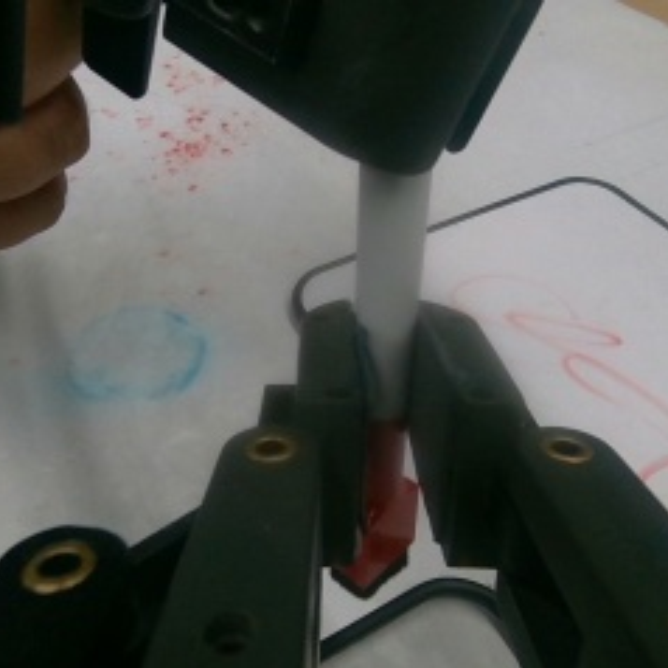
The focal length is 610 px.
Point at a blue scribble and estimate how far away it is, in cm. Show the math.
Position in the image: (138, 357)
Edges: (71, 353), (206, 353)
Apparent span = 206 - 71 = 135 px
True span ~ 4.8 cm
Distance = focal length * true span / apparent span = 610 * 4.8 / 135 = 21.7 cm
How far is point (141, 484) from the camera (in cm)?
18.0
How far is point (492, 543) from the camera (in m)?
0.079
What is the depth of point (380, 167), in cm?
9.5
